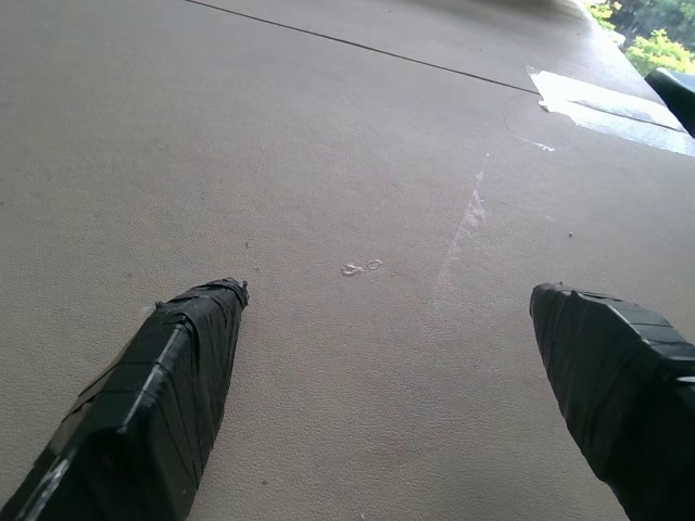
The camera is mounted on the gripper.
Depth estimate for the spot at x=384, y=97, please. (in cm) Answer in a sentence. The spot at x=384, y=97 sits 21.5 cm from the camera.
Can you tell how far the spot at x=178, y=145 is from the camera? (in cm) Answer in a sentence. The distance from the camera to the spot at x=178, y=145 is 15.1 cm.
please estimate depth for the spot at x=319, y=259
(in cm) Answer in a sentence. Seen from the camera, the spot at x=319, y=259 lies at a depth of 13.4 cm.
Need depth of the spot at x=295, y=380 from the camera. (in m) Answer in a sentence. Along the camera's viewing axis, the spot at x=295, y=380 is 0.106 m out.
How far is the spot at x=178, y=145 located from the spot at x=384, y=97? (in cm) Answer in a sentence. The distance separating the spot at x=178, y=145 and the spot at x=384, y=97 is roughly 11.0 cm.
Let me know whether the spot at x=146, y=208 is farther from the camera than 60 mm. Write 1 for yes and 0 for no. 1
